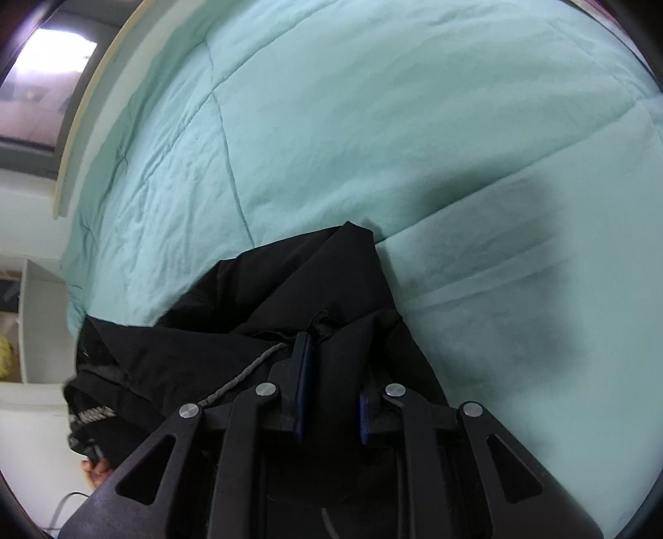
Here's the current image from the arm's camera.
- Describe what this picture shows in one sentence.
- A black gripper holds a bunched-up piece of black fabric over a pale blue-green quilted cover, with a window and white shelving off to the left.
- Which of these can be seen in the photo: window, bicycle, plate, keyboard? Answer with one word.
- Window
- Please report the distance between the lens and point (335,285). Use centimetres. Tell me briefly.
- Somewhere near 15.0 centimetres.
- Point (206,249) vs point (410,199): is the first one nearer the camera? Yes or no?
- No.
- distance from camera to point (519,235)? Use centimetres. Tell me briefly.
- Somewhere near 12.0 centimetres.
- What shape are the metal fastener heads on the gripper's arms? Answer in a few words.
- Small and round
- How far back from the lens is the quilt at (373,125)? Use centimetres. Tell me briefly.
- Somewhere near 18.4 centimetres.
